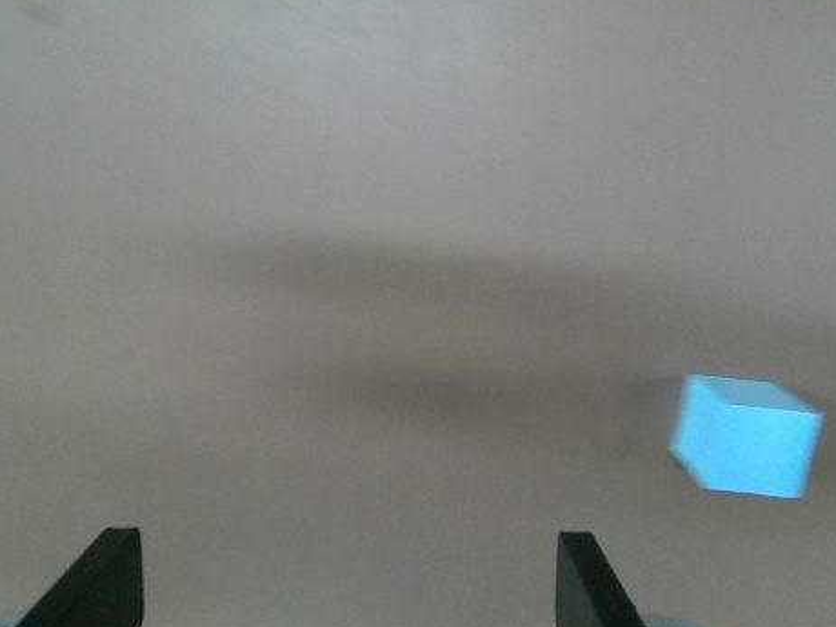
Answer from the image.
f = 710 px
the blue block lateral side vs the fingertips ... Right
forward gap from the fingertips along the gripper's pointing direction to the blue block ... 28.2 cm
